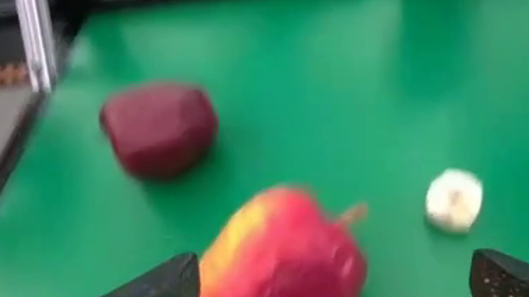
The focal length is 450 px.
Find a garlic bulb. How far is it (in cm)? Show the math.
Pixel: (456, 187)
Opposite edges: (426, 201), (482, 201)
Apparent size = 482 - 426 = 56 px
True size ≈ 3.1 cm
Distance = focal length * true size / apparent size = 450 * 3.1 / 56 = 24.9 cm
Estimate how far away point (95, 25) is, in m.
0.492
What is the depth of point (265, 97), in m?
0.380
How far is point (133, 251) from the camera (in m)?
0.316
